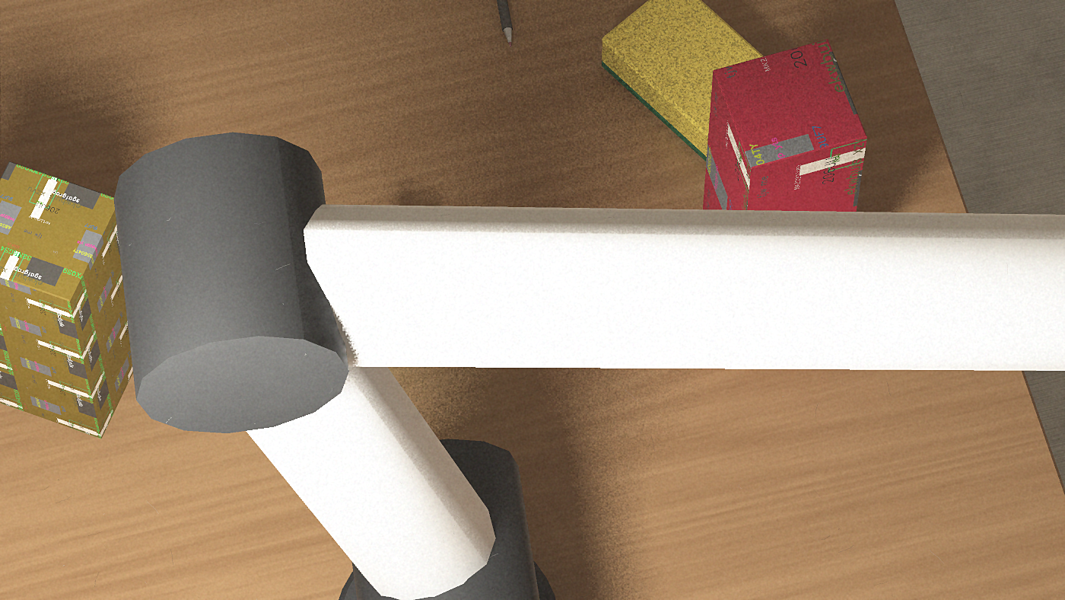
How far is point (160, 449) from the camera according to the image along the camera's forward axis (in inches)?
99.23

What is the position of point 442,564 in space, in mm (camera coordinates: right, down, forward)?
(-51, 149, 2255)

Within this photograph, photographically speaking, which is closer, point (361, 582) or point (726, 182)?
point (361, 582)

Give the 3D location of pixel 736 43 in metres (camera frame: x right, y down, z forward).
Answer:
(0.133, -0.167, 2.614)

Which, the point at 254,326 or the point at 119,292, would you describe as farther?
the point at 119,292

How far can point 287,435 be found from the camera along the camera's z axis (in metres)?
2.07

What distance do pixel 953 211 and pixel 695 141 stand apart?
0.17 meters

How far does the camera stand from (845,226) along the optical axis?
80.07 inches

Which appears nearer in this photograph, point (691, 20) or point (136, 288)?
point (136, 288)

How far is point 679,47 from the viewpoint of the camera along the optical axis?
102.88 inches

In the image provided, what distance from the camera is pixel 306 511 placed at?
8.205ft

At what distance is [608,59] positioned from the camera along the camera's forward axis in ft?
8.62

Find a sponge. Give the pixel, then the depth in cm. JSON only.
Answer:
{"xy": [674, 62], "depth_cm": 260.8}

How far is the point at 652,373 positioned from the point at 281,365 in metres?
0.62

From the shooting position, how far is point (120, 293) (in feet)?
8.05

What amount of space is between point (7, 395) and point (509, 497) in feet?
1.21

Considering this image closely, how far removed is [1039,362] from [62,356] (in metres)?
0.66

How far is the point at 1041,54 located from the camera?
337.2cm
